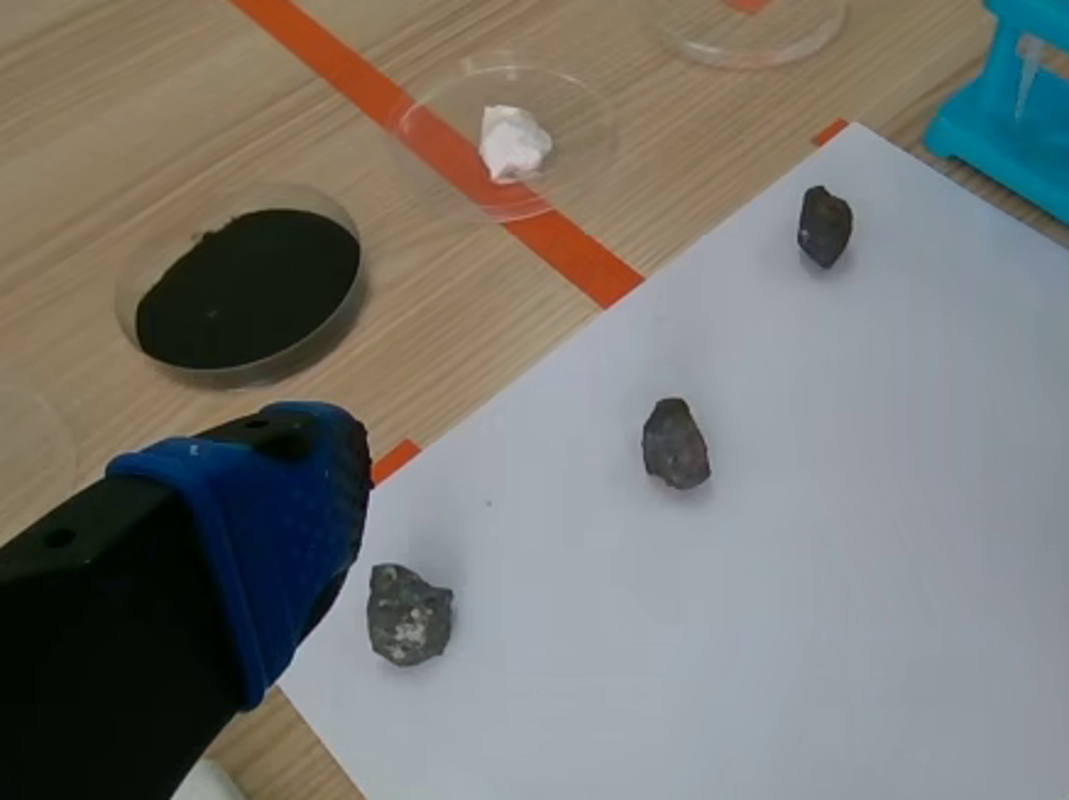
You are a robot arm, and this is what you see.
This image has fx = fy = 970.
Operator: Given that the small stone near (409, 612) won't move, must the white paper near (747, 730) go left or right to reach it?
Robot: left
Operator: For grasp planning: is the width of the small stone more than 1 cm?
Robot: yep
